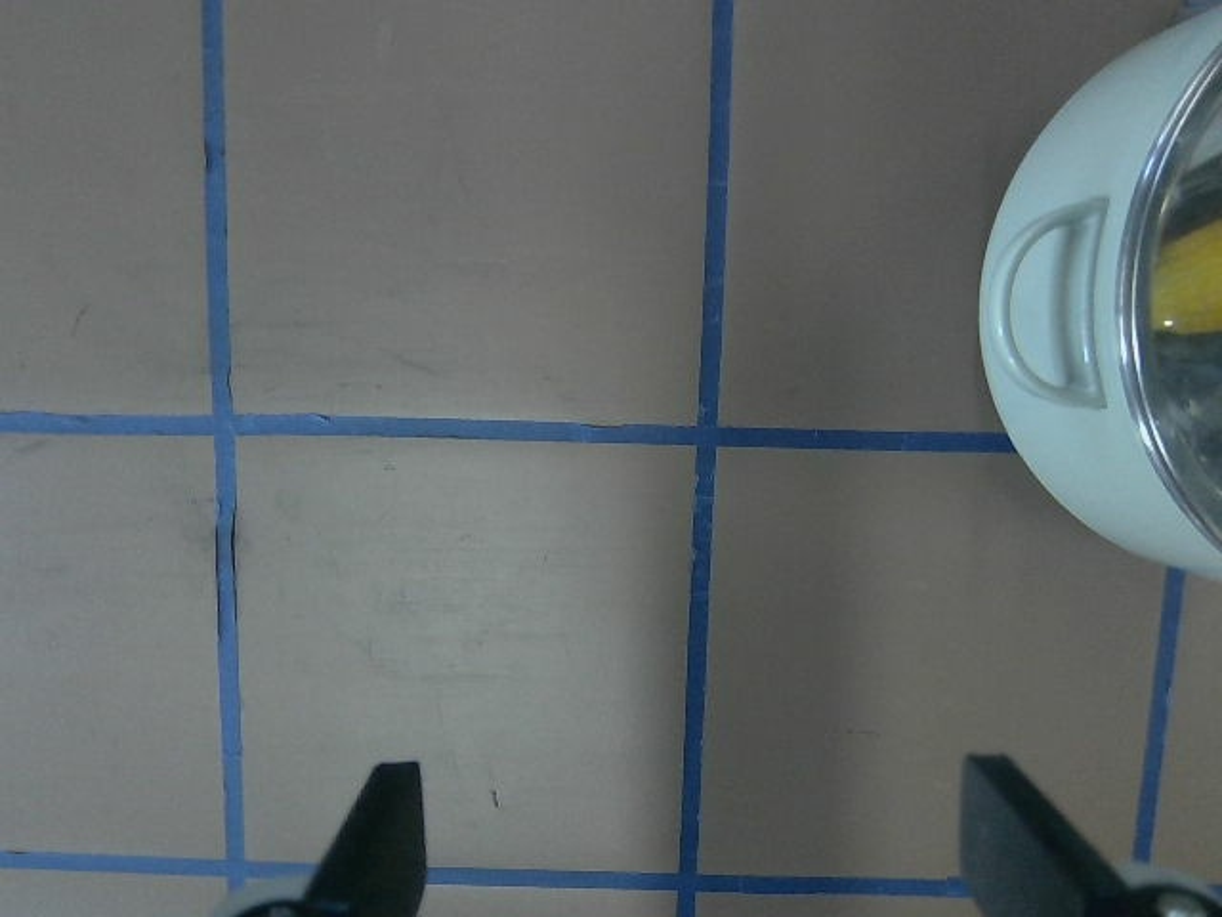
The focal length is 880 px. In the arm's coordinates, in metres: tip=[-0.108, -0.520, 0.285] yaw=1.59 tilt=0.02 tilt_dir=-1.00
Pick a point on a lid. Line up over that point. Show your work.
Lid: at (1165, 214)
Spot straight below the gripper: (649, 512)
Gap right in the image ≈ 0.169 m
Gap up in the image ≈ 0.123 m
Image right, in the arm's axes = (cos(yaw), sin(yaw)) = (cos(1.59), sin(1.59)) = (-0.019, 1.000)
Image up, in the arm's axes = (-sin(yaw), cos(yaw)) = (-1.000, -0.019)
Move = gap right × image right + gap up × image up = 0.169 × (-0.019, 1.000) + 0.123 × (-1.000, -0.019) = (-0.126, 0.167) m
Goal = tip + move = (-0.108, -0.520) + (-0.126, 0.167) = (-0.234, -0.353) m
Distance to move = √((-0.126)² + 0.167²) = 0.209 m
Lined up before the move (within 0.02 m)? 0.209 ≥ 0.02, so no
